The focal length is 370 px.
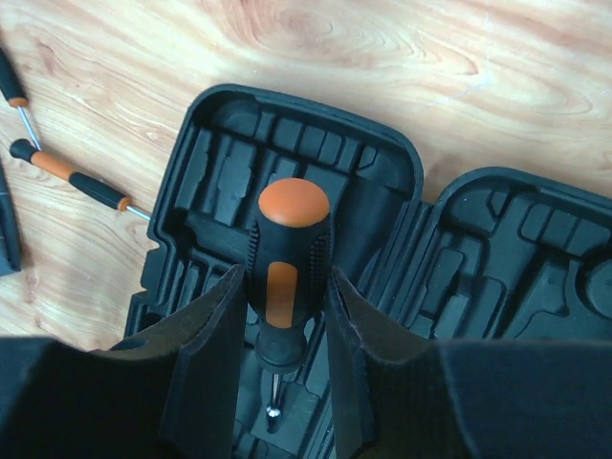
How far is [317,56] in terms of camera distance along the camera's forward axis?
0.751ft

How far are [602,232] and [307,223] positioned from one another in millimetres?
181

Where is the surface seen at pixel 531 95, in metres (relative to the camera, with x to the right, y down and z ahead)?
(0.127, -0.074, 0.206)

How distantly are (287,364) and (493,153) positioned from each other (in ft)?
0.539

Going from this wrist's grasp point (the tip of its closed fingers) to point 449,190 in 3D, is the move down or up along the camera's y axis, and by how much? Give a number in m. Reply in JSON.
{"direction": "up", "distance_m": 0.038}

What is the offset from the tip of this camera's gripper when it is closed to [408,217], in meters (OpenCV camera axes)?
(0.063, -0.025, 0.050)

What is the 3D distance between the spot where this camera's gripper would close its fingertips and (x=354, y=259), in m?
0.084

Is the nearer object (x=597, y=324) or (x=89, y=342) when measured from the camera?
(x=597, y=324)

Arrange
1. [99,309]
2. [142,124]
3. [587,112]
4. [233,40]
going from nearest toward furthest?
[587,112], [233,40], [142,124], [99,309]

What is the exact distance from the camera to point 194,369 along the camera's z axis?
0.071 m

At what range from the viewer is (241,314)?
12.4cm

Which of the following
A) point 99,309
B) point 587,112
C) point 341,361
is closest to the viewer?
point 341,361

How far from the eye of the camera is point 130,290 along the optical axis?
284 mm

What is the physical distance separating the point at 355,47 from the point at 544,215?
0.146 metres

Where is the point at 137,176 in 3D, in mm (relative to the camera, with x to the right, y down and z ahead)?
(-121, -37, 269)

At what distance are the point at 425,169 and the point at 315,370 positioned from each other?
140 millimetres

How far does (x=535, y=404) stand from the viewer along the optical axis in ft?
0.100

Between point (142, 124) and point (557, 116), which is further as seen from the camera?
point (142, 124)

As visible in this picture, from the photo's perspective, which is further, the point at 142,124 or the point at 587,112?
the point at 142,124

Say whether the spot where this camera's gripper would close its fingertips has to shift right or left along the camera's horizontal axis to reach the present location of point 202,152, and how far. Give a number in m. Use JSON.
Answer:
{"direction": "left", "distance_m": 0.055}

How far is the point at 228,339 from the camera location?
4.04 inches

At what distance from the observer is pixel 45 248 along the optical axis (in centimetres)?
29.7

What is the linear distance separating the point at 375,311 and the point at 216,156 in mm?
164

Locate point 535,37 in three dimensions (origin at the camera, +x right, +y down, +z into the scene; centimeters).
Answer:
(12.7, -10.4, 20.1)

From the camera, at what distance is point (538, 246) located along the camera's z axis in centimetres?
20.7

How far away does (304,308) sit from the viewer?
0.453 feet

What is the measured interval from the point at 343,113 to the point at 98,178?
0.193 meters
